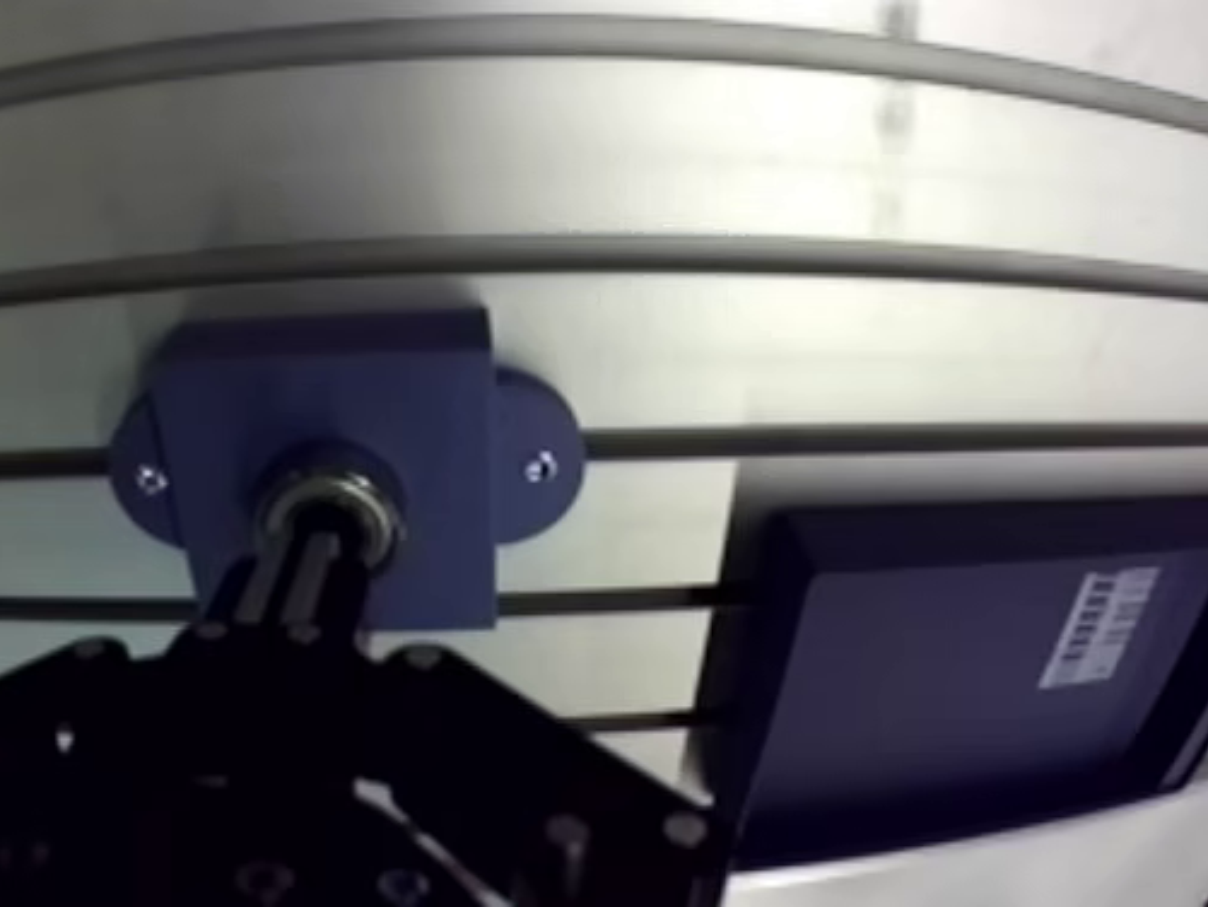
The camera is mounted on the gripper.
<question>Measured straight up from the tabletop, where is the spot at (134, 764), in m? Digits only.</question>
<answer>0.131</answer>
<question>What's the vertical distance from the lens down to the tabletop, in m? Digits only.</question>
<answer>0.203</answer>
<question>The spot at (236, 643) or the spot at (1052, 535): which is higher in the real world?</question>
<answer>spot at (236, 643)</answer>
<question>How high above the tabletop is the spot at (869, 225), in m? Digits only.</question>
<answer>0.000</answer>
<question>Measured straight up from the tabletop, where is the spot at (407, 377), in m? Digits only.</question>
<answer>0.023</answer>
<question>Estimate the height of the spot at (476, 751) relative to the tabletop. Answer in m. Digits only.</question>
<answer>0.123</answer>
